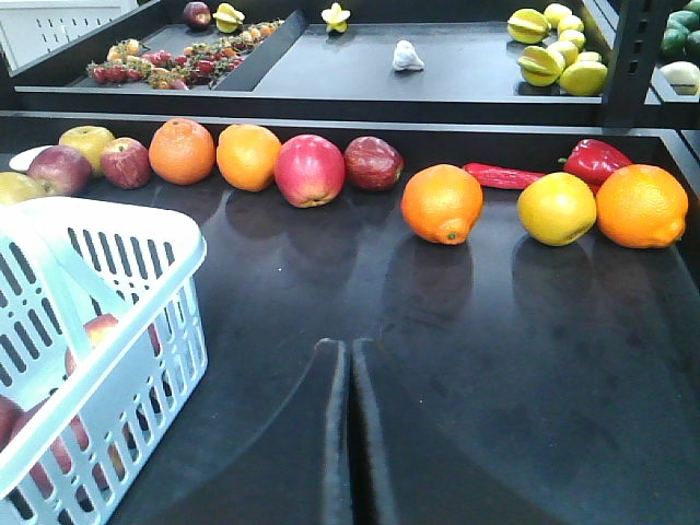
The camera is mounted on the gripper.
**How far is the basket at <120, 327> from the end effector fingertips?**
0.265 m.

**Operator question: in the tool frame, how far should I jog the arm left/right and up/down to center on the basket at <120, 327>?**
Left: 0.143 m; down: 0.100 m.

